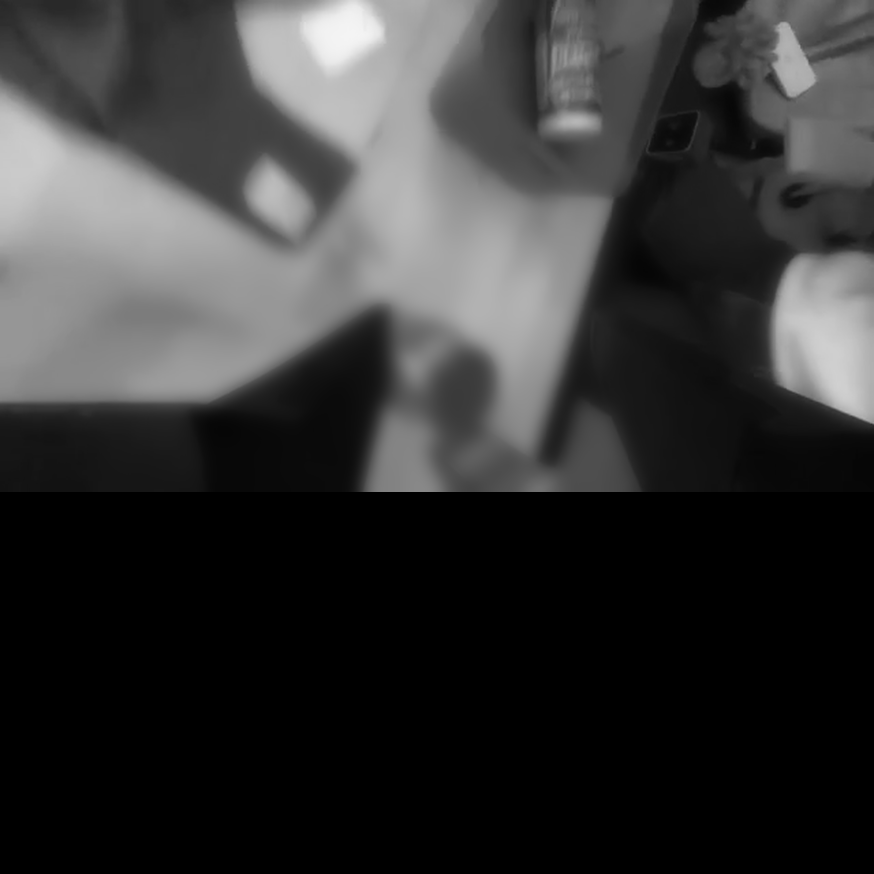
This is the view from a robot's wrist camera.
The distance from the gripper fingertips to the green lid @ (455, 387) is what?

11.4 cm.

